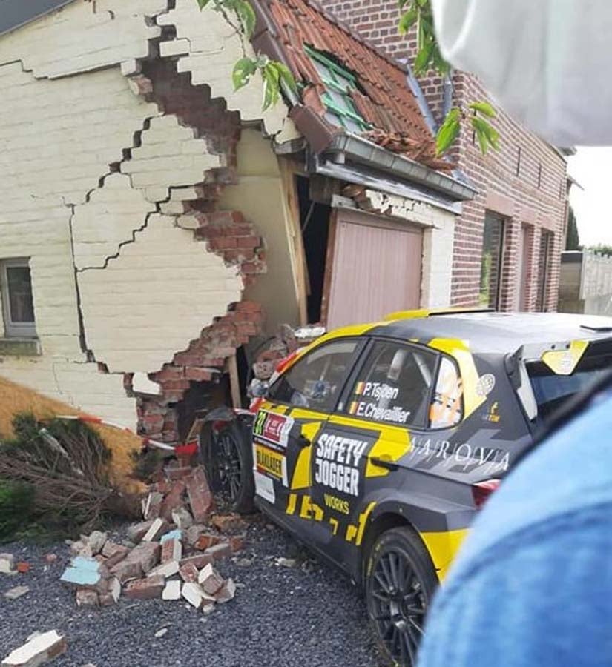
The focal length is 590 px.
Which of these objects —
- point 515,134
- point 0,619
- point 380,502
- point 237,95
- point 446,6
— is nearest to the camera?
point 446,6

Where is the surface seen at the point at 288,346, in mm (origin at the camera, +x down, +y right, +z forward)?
(110, -151, 4988)

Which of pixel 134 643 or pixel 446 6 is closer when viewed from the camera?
pixel 446 6

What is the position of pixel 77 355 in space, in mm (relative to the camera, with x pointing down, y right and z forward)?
(202, -2105, 5434)

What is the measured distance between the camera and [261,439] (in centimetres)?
404

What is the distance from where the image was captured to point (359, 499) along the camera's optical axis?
3.01m

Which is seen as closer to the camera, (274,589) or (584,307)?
(274,589)

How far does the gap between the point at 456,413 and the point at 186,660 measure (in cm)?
186

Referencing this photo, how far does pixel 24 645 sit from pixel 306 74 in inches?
158

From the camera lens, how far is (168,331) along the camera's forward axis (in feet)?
16.6

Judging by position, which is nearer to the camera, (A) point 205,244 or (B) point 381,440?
(B) point 381,440

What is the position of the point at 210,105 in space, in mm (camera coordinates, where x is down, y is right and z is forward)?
(-1783, -748, 4609)

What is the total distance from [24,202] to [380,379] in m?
4.11

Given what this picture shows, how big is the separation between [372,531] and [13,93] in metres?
5.01

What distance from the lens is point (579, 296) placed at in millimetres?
14711

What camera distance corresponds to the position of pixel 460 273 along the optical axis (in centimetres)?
739

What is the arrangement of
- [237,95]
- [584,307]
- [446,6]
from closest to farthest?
[446,6] → [237,95] → [584,307]

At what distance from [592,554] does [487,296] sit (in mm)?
8829

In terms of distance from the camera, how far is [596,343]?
2.61m

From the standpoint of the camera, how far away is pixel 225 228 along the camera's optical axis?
4.86 meters

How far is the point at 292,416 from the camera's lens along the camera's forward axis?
12.3ft

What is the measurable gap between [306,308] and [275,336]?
36 cm

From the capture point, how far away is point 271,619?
10.9ft
